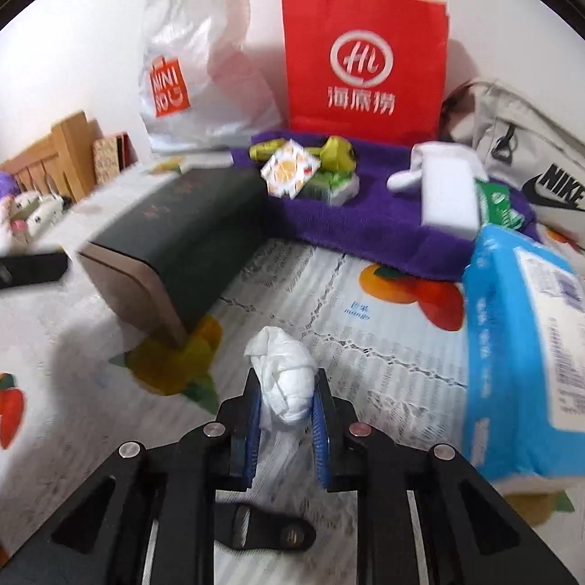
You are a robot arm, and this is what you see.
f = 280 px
[request] I need the width of the crumpled white tissue wad. Reply in plain English.
[reply] From the image, the width of the crumpled white tissue wad is estimated at 2.3 centimetres.
[request] Which is the more distant of the fruit-print bed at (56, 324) and the crumpled white tissue wad? Reply in plain English.
[reply] In terms of distance to the camera, between the fruit-print bed and the crumpled white tissue wad the larger belongs to the fruit-print bed.
[request] What is the true 3D distance from the crumpled white tissue wad at (281, 378) to the fruit-print bed? Reply in plain English.
[reply] The distance of the crumpled white tissue wad from the fruit-print bed is about 20.4 centimetres.
